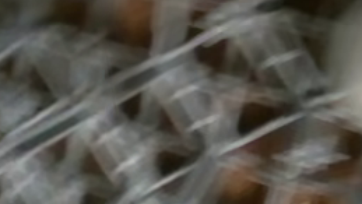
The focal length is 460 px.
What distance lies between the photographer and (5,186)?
278 mm

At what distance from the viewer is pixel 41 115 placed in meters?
0.261

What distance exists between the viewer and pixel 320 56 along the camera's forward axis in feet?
0.713

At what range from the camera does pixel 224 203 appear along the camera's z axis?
247 millimetres

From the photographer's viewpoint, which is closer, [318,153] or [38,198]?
[318,153]

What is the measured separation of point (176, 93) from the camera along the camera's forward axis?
237 mm

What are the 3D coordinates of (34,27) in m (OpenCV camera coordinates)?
(-0.081, -0.041, 0.251)

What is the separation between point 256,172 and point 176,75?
0.215 feet

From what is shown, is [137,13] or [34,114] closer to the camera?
[137,13]

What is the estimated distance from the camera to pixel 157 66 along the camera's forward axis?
237 mm

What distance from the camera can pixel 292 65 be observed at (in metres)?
0.221

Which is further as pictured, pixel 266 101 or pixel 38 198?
pixel 38 198

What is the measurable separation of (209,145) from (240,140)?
17mm

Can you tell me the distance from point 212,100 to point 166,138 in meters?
0.034

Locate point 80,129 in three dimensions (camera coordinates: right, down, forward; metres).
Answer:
(-0.056, 0.015, 0.256)

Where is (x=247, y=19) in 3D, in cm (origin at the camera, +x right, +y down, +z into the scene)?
(3.3, -4.1, 22.1)

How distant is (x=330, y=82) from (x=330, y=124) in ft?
0.070

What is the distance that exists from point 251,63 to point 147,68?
0.054 meters

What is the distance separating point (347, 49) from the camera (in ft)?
0.673

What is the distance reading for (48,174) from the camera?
0.268 meters

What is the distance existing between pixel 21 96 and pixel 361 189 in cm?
19.2
